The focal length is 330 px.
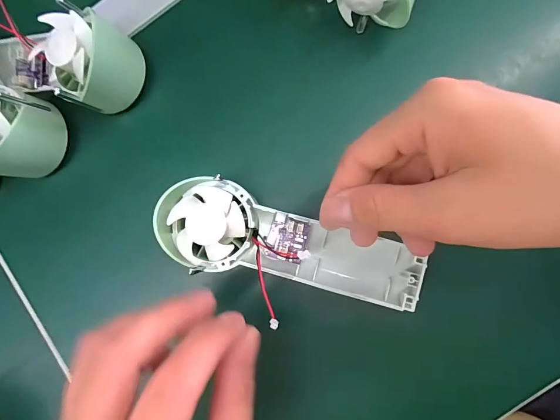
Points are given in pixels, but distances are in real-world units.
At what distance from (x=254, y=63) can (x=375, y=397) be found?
0.978 ft

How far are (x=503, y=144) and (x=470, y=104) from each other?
19mm

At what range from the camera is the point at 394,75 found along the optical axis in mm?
264

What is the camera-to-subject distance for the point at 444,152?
0.134 meters

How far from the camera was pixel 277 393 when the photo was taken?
0.909 feet

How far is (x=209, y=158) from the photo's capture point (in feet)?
1.026

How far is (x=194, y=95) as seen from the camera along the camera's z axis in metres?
0.283

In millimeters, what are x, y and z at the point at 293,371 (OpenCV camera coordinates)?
(12, 137, 284)

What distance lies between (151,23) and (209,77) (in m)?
0.056

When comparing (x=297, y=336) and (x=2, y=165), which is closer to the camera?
(x=2, y=165)

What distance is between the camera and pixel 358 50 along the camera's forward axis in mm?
261

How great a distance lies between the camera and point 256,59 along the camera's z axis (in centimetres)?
27.8

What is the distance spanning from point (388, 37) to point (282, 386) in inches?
11.44

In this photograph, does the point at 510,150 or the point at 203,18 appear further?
the point at 203,18

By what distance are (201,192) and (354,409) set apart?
220mm

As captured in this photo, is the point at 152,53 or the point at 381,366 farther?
the point at 381,366

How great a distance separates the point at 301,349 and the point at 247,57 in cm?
25.2

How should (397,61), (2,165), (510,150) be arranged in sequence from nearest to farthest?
(510,150) < (2,165) < (397,61)

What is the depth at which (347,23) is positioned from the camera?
24.6 cm

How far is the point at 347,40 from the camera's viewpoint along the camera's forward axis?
0.260 m

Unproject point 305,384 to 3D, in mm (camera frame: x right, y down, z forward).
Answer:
(22, 148, 282)

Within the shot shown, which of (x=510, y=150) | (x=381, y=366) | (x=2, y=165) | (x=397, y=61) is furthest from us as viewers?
(x=381, y=366)

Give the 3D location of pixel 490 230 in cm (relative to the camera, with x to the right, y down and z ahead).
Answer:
(7.8, 0.8, 12.4)
